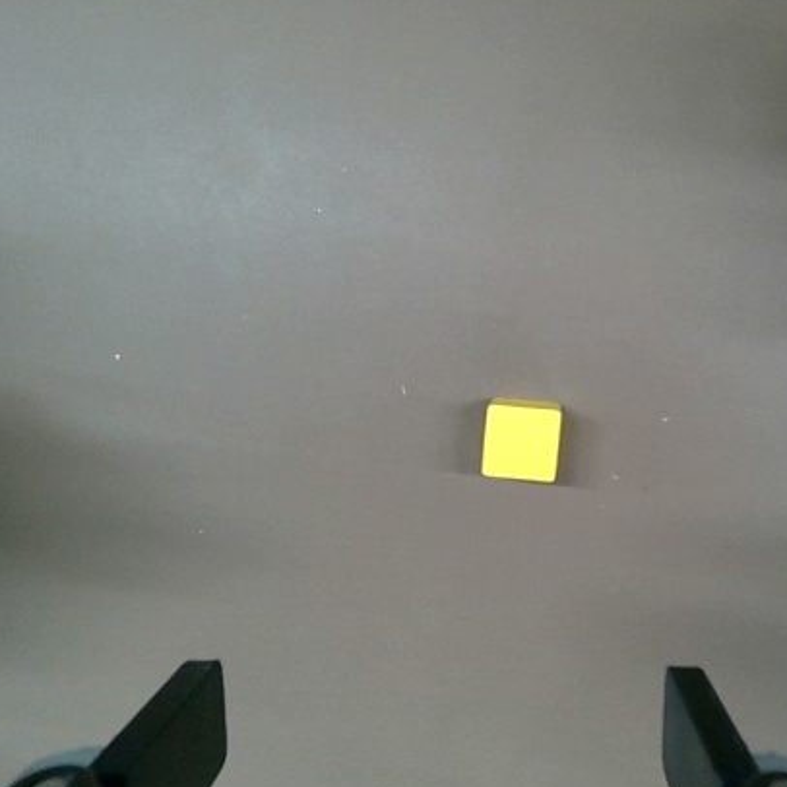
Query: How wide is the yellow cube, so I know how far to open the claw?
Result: 0.05 m
